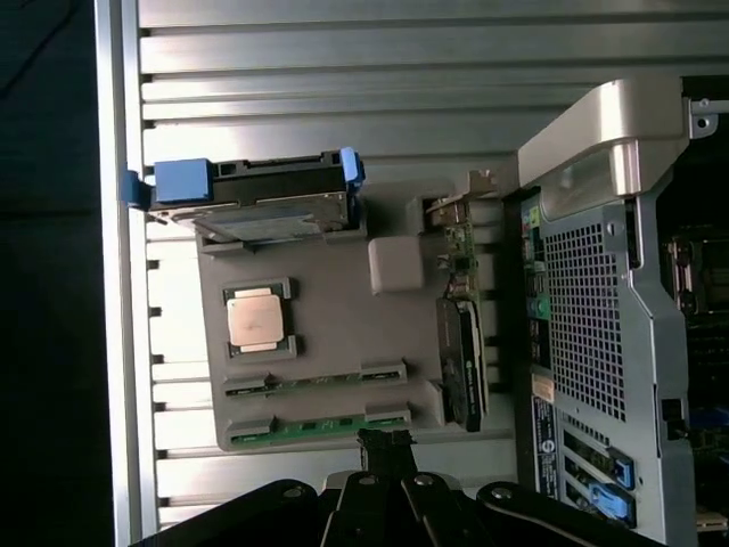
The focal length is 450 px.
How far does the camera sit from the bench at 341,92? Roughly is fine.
39 cm
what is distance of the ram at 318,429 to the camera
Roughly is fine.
36 cm
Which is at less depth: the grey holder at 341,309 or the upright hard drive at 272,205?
The upright hard drive
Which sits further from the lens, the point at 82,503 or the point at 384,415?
The point at 82,503
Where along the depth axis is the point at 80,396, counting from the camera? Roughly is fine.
122 cm
